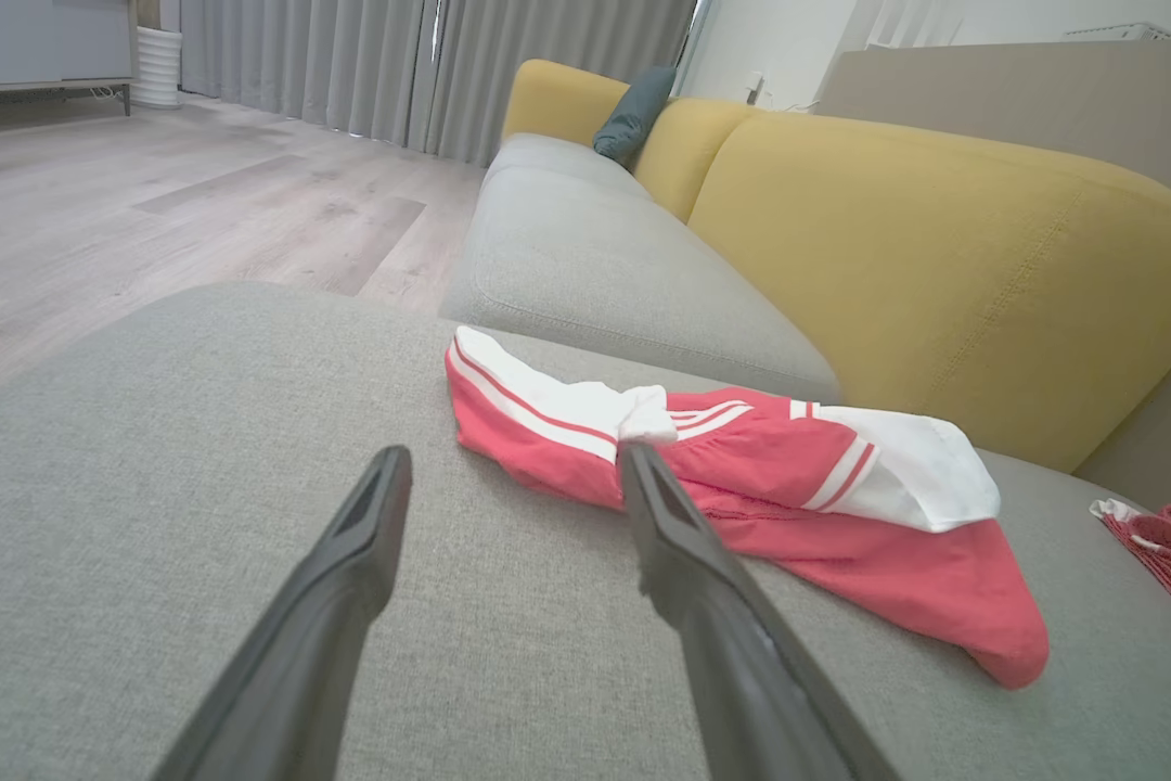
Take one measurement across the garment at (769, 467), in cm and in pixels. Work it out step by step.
True span ≈ 35.0 cm
Edge pixels: (455, 337), (1020, 572)
Span in pixels = √((1020 - 455)² + (572 - 337)²) = 612 px
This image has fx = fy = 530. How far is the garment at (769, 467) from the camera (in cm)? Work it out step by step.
Distance from the camera = focal length × true span / span in pixels = 530 × 35.0 / 612 = 30.3 cm
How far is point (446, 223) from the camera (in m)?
2.154
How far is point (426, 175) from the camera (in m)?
2.893
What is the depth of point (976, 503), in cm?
29.2
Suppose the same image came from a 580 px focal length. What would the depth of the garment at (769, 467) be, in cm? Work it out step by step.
Distance from the camera = focal length × true span / span in pixels = 580 × 35.0 / 612 = 33.2 cm
